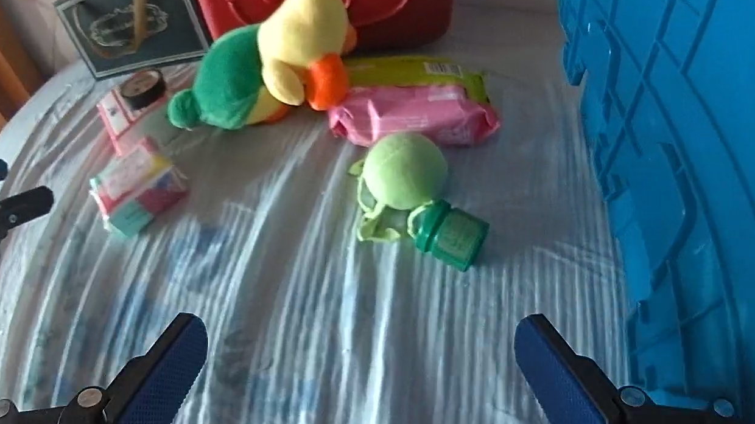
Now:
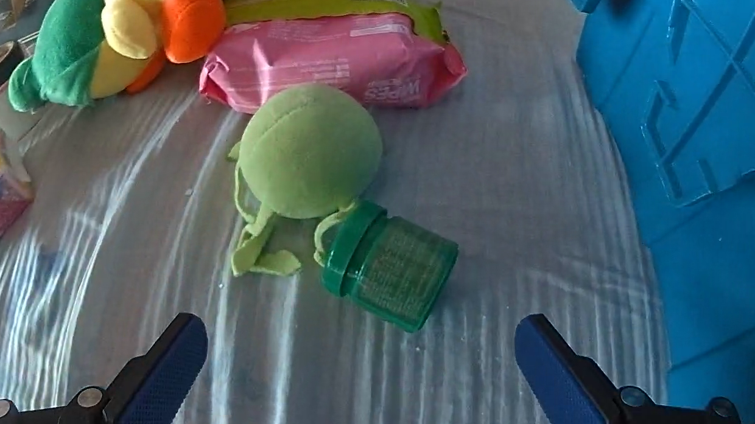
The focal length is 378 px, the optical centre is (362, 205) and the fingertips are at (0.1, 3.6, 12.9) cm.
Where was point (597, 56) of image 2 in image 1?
[589, 110]
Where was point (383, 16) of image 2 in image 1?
[448, 87]
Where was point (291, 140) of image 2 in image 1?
[398, 166]
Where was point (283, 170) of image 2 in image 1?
[393, 182]
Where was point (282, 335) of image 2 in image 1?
[387, 274]
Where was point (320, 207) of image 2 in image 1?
[413, 202]
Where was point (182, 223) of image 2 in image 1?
[321, 211]
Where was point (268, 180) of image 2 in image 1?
[383, 188]
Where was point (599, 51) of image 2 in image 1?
[590, 107]
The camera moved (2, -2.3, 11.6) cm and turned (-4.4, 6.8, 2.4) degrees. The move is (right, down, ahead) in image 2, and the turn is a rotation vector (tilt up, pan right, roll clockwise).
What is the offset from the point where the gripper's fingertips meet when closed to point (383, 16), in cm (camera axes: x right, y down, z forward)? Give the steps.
In image 1: (448, 87)
Lens distortion: too large to triangulate
Depth by eye: about 20.2 cm
Right of the camera: about 1.2 cm
Down from the camera: about -11.1 cm
From the fingertips = (right, down, depth) - fingertips = (1.2, -11.1, 20.2) - (0.1, 3.6, 12.9) = (1.1, -14.7, 7.3) cm
Between the fingers? no
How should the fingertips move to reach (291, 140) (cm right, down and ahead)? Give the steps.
In image 1: (398, 166)
Lens distortion: small
Corrected for the turn = (398, 166) rotated by (4.4, -6.8, -2.4) degrees = (351, 136)
Disparity in x = 351 - 291 = 60 px
Pixels from centre = 351 - 362 = -11 px
Depth = (focal length * move right - pixels from centre * move ahead) / disparity = (378 * 2 - (-11) * 11.6) / 60 = (756 - (-127.6)) / 60 = 883.6 / 60 = 14.7 cm
Right of the camera = (x - centre x) * depth / focal length = (291 - 362) * 14.7 / 378 = -2.8 cm
Down from the camera = (y - centre y) * depth / focal length = (140 - 205) * 14.7 / 378 = -2.5 cm
From the fingertips = (right, down, depth) - fingertips = (-2.8, -2.5, 14.7) - (0.1, 3.6, 12.9) = (-2.9, -6.1, 1.8) cm
Between the fingers? no
